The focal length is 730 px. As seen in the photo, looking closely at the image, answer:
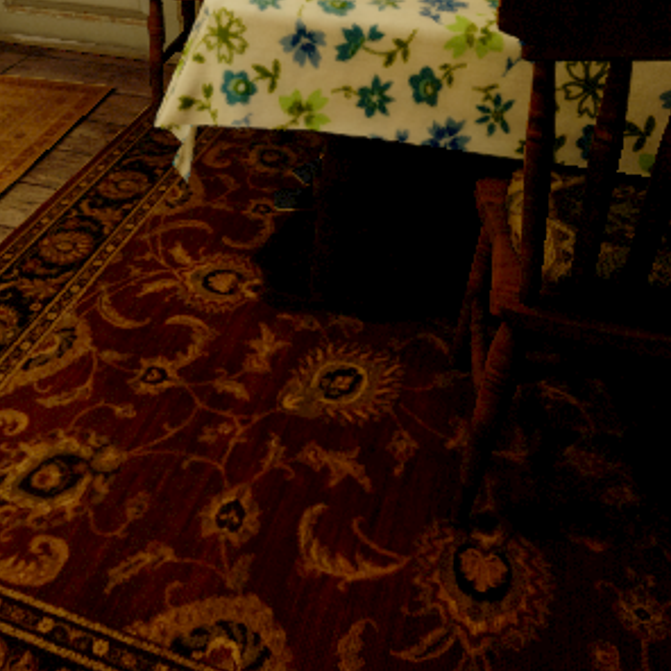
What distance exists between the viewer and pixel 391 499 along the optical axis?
5.15 ft

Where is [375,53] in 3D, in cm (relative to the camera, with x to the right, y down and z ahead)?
(7, -53, 128)

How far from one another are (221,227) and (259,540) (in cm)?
101

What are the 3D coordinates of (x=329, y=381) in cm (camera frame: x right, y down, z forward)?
(-2, 9, 178)

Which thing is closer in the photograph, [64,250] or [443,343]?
[443,343]

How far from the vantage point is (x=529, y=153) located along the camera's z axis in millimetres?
934

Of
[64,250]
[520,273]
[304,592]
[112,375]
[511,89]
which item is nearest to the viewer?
[520,273]

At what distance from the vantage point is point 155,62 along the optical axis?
2.40m

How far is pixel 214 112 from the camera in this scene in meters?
1.39

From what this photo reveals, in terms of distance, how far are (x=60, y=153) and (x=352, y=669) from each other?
195cm

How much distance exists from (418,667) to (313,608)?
19 cm

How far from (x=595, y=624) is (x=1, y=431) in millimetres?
1238

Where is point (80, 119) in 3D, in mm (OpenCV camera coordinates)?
(-1005, -851, 2680)

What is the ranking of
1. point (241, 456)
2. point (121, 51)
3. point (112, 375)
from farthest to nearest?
1. point (121, 51)
2. point (112, 375)
3. point (241, 456)

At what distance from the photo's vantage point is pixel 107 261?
2.06 m

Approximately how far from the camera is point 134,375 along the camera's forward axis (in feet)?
5.81

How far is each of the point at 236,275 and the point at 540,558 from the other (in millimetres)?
1020

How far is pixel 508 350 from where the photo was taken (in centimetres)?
122

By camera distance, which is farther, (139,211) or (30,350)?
(139,211)

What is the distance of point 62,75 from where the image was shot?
295 cm

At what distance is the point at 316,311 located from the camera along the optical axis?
194 centimetres

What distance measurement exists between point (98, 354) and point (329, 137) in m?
0.79
